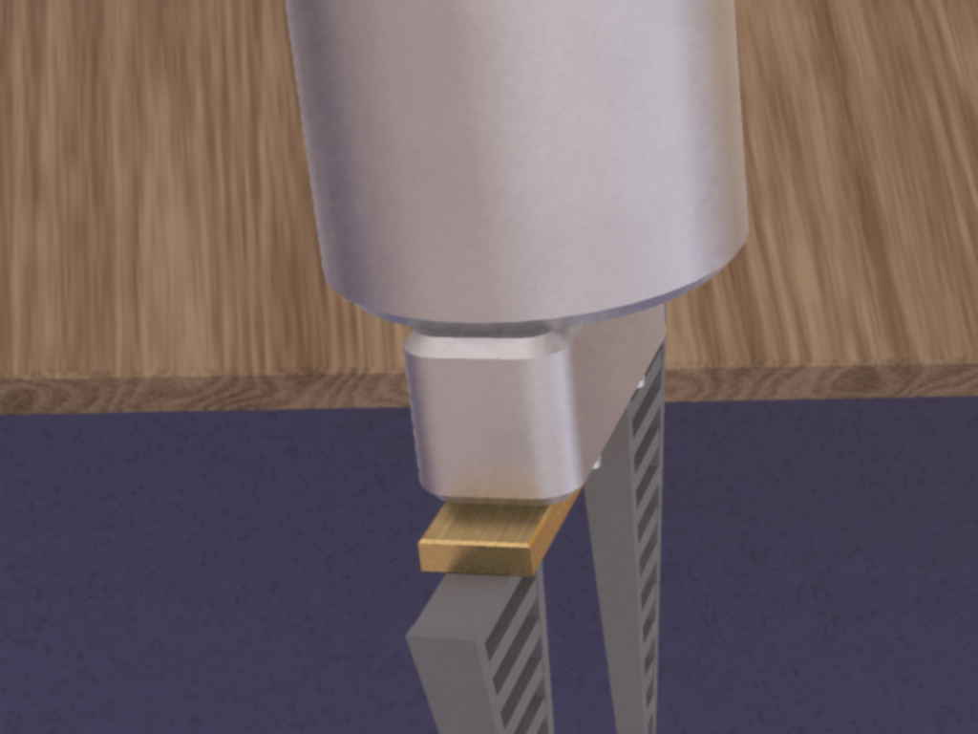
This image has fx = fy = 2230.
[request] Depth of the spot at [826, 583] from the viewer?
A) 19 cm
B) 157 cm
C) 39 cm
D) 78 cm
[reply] B) 157 cm
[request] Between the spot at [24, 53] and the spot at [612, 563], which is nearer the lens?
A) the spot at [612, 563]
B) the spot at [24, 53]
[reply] A) the spot at [612, 563]
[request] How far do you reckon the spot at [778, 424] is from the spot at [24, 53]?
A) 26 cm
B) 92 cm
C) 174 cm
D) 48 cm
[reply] B) 92 cm
